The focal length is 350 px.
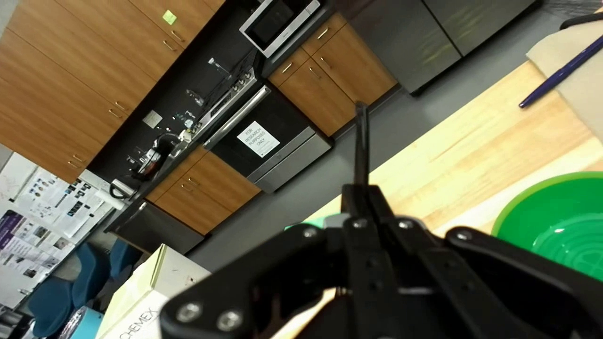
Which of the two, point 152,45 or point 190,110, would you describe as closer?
point 152,45

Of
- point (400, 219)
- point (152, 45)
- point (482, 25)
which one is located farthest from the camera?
point (152, 45)

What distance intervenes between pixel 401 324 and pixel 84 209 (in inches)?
190.25

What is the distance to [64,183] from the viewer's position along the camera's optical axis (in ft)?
12.829

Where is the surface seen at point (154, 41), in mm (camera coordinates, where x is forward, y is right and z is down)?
(2620, -1116, -972)

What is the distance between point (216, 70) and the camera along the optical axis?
9.743 feet

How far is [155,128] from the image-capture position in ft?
10.800

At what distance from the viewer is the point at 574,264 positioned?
28.6cm

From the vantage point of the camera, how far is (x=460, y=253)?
11.2 cm

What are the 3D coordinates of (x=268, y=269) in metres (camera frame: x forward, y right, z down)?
(0.098, -0.010, 0.028)

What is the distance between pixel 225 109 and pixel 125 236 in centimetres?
207.7

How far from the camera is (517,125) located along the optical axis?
0.427 metres

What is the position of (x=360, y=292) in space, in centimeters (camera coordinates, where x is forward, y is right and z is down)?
(8.4, 1.4, 3.0)

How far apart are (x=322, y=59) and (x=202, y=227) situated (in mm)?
2165

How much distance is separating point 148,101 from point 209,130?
2.501ft

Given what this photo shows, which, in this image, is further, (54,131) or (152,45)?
(54,131)

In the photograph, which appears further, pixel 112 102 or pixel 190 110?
pixel 190 110

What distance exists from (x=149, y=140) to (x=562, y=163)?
137.70 inches

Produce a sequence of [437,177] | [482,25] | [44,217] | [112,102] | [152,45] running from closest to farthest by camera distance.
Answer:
[437,177] → [482,25] → [152,45] → [112,102] → [44,217]

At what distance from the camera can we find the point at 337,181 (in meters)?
2.566

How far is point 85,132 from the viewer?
3065 millimetres

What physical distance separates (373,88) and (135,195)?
251.7cm

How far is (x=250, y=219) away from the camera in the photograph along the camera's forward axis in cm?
333.2
